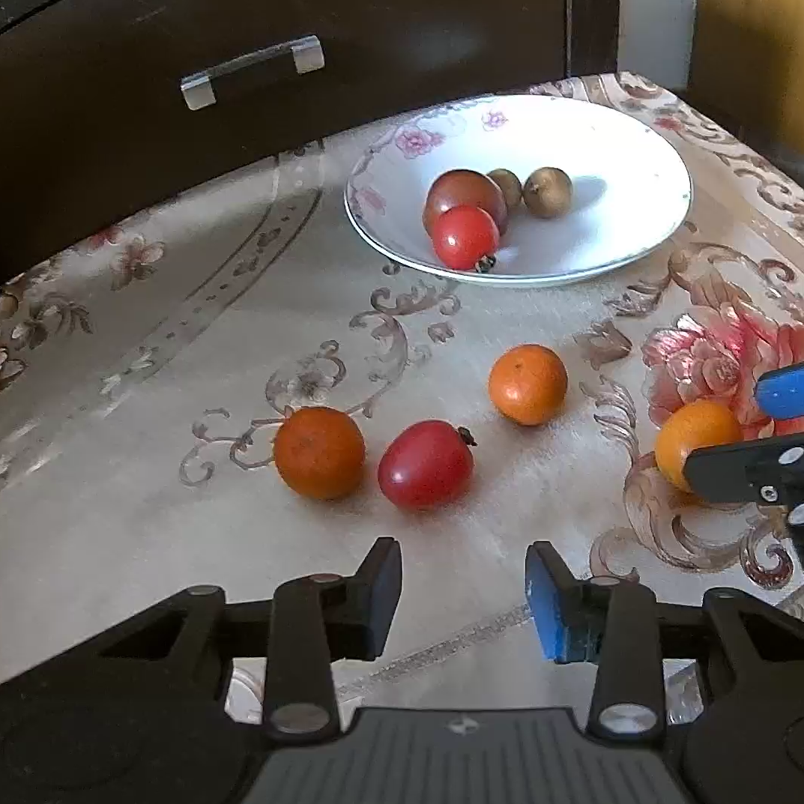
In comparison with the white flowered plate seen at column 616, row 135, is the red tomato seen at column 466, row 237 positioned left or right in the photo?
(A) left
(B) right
A
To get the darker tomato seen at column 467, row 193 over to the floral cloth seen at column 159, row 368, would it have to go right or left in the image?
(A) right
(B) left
B
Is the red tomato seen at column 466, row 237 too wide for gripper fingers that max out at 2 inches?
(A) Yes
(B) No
B
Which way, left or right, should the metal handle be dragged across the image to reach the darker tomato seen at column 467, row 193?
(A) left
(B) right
B
